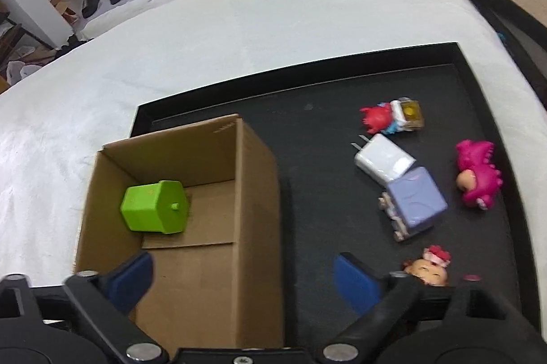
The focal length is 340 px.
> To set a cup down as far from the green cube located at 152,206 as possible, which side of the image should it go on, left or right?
right
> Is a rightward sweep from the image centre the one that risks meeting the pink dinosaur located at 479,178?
yes
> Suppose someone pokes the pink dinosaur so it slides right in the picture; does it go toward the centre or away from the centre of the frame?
away from the centre
